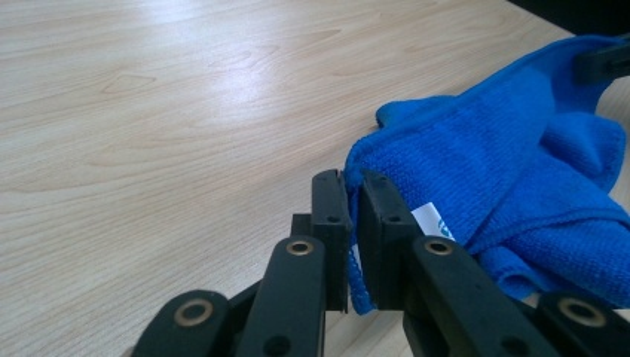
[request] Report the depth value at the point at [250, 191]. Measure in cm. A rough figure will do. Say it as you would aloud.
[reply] Seventeen centimetres
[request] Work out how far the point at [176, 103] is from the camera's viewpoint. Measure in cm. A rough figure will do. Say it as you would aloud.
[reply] Twenty centimetres
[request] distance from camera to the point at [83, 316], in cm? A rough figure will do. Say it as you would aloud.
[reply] Twelve centimetres
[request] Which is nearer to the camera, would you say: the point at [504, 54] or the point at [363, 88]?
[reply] The point at [363, 88]
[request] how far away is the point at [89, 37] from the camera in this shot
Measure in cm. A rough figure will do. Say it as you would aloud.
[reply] Twenty-two centimetres
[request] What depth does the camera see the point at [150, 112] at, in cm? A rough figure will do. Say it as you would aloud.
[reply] Nineteen centimetres
